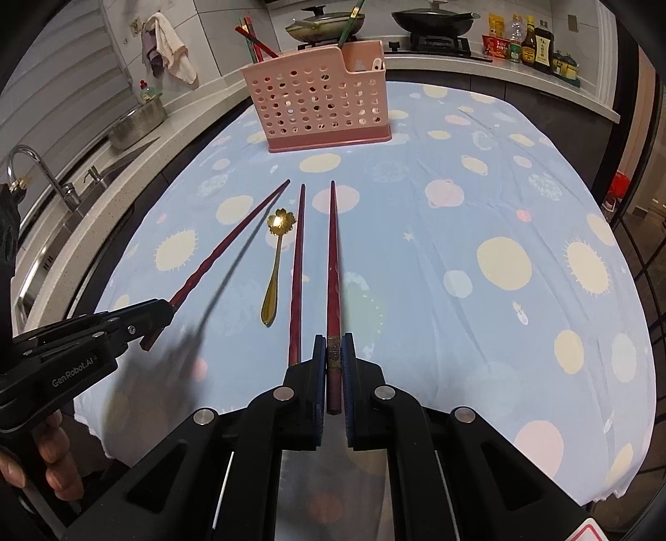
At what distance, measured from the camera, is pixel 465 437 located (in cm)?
5.2

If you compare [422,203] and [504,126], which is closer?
[422,203]

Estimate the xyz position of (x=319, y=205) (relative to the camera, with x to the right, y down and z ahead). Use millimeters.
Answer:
(-15, -75, 253)

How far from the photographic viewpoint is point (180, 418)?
15.1 centimetres

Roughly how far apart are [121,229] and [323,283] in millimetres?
402

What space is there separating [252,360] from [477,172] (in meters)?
0.299

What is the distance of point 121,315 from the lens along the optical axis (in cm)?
11.6

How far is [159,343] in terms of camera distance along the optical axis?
0.635 feet

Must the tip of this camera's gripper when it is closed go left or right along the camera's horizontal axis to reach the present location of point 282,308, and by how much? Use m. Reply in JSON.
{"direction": "left", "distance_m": 0.040}

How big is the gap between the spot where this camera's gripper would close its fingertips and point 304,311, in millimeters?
64

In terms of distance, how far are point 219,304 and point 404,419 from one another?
0.617ft

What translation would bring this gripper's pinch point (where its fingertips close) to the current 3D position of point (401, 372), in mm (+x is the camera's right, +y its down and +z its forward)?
(41, 22, 21)

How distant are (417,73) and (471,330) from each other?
0.773 metres

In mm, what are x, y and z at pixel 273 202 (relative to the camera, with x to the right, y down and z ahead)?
(-68, -86, 272)

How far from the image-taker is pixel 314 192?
10.52 inches

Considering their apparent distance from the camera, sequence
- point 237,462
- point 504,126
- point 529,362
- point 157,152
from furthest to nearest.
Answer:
point 157,152
point 504,126
point 529,362
point 237,462

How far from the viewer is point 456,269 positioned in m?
0.184

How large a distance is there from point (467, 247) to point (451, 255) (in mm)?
18

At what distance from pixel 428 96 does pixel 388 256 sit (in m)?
0.435

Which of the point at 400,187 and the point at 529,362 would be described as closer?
the point at 529,362

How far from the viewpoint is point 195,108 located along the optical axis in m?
0.575

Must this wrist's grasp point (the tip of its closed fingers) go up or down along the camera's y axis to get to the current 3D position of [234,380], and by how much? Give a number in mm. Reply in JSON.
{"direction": "down", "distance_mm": 36}

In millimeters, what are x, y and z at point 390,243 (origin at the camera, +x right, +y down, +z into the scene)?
(46, -30, 210)

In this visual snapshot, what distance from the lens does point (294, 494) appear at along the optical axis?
115 millimetres

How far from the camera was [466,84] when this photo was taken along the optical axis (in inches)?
21.02

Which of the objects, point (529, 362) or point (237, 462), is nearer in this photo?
point (237, 462)

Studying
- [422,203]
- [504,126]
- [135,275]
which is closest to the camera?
[422,203]
